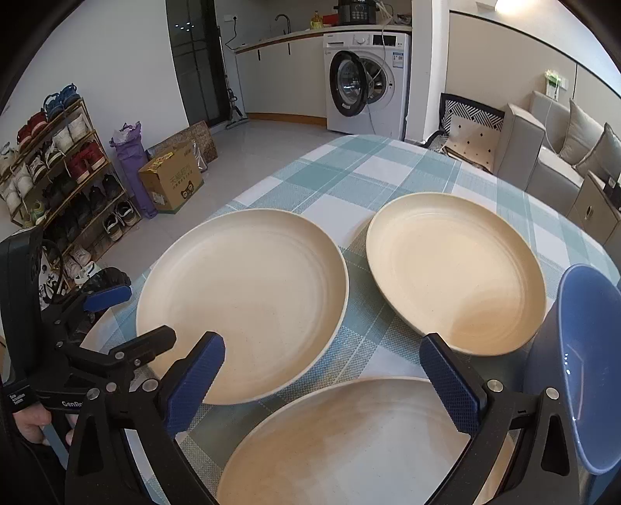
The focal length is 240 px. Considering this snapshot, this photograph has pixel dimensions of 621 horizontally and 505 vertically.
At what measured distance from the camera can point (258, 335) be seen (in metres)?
0.183

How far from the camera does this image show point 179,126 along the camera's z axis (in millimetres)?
1220

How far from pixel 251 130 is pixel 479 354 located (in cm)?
237.7

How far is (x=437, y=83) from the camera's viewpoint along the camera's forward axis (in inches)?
43.22

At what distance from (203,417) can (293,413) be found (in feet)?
0.256

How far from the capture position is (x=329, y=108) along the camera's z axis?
1477 mm

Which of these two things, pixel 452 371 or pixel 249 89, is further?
pixel 249 89

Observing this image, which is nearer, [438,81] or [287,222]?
[287,222]

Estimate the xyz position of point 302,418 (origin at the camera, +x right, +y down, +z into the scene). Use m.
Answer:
(-0.012, 0.092, 0.126)

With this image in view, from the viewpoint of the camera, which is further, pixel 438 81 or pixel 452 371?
pixel 438 81

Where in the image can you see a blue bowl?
(586, 361)

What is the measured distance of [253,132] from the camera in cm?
185.7

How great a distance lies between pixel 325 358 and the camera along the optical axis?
17.0 cm

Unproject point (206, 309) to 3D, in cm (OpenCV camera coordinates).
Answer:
(-10.6, 3.8, 20.0)

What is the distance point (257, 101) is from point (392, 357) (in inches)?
103.59

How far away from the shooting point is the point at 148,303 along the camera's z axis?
18.7cm

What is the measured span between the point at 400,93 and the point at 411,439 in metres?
1.636

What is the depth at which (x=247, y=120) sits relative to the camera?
2.145 m
